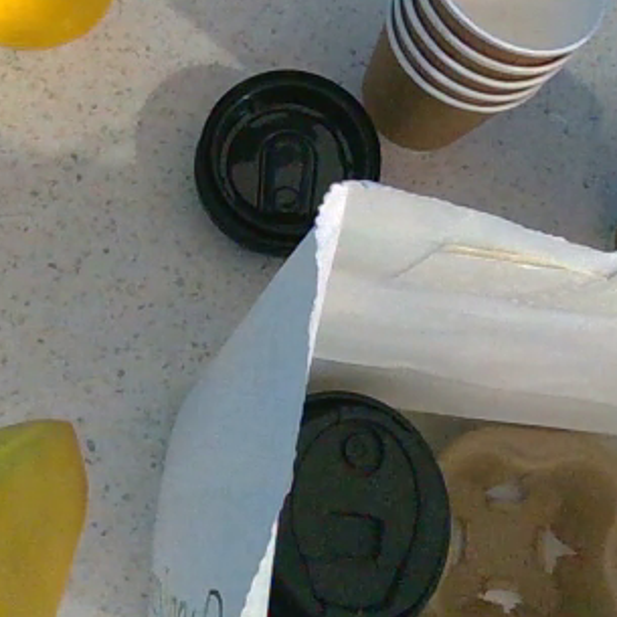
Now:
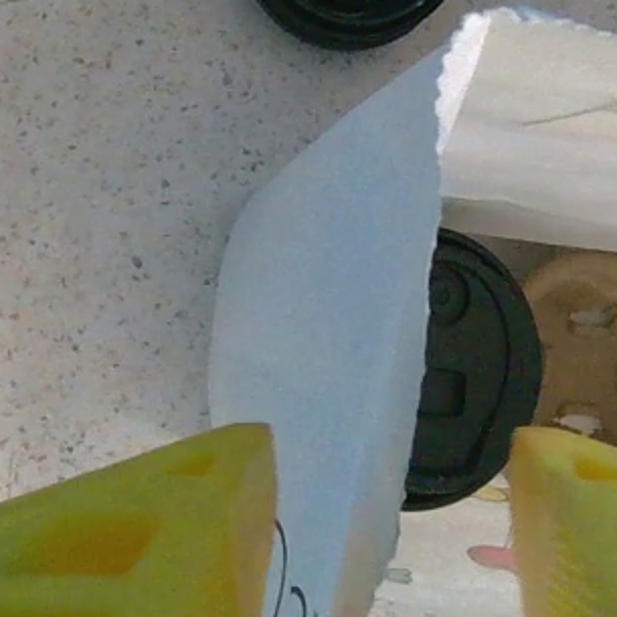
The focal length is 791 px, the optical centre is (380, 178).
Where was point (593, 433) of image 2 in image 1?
[515, 607]
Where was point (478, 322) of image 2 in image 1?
[392, 475]
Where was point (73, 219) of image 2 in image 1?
[35, 406]
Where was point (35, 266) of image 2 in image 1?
out of view
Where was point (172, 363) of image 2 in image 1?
[118, 544]
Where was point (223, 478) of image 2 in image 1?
on the gripper
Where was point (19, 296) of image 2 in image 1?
out of view
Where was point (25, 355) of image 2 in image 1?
out of view
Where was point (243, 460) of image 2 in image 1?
on the gripper
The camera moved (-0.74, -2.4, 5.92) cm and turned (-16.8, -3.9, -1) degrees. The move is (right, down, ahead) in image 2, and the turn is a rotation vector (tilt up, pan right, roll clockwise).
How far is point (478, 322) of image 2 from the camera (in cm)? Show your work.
Same point in image 1: (392, 475)
Lens distortion: small
Without the rotation = (392, 475) rotated by (16.8, 3.9, 1) degrees = (441, 231)
Disparity in y = 231 - 322 = -91 px
Pixels from centre = 231 - 178 = 53 px
Depth = (focal length * move down - pixels from centre * move ahead) / disparity = (791 * (-2.4) - 53 * 5.92) / (-91) = (-1898.4 - 313.76) / (-91) = -2212.16 / (-91) = 24.3 cm
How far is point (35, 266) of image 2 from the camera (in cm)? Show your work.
Same point in image 1: out of view, so can't triangulate
Estimated depth ~ 31.4 cm
